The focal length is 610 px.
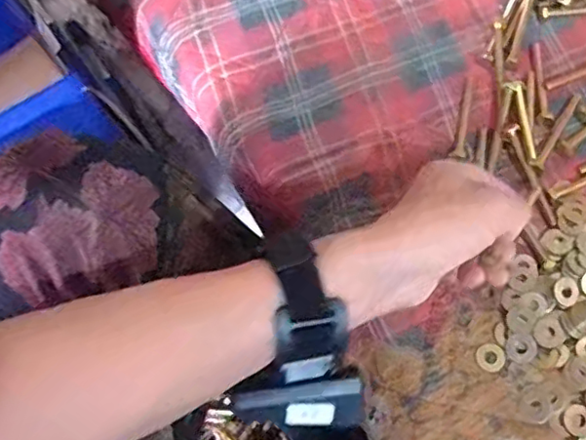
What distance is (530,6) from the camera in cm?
50.8

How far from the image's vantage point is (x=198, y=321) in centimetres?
29.4

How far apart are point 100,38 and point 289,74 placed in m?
0.725

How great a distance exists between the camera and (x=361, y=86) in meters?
0.502

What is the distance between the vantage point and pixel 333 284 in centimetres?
30.5

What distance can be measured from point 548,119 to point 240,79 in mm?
253

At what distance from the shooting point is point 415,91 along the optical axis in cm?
49.1

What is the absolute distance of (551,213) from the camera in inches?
16.14

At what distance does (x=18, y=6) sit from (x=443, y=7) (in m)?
0.337

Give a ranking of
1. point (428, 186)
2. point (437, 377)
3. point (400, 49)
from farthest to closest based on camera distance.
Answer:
point (400, 49) > point (437, 377) > point (428, 186)

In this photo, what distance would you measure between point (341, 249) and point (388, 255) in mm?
25

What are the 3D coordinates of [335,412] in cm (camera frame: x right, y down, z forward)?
(2.5, 10.6, 33.3)

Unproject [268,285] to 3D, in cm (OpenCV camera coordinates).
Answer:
(-1.0, 3.2, 30.7)

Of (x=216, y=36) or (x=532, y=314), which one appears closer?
(x=532, y=314)

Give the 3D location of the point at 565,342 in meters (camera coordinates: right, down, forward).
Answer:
(0.178, 0.081, 0.370)

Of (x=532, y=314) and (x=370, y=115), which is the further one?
(x=370, y=115)

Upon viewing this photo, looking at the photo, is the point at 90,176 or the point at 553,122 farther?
the point at 553,122

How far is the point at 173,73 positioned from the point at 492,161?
11.51 inches

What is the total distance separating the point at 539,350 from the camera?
14.64 inches

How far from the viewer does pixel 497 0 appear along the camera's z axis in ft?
1.702

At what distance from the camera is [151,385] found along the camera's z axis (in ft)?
0.954

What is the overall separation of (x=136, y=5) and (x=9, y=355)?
398mm

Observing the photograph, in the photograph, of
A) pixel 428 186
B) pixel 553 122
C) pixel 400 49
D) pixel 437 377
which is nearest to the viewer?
pixel 428 186
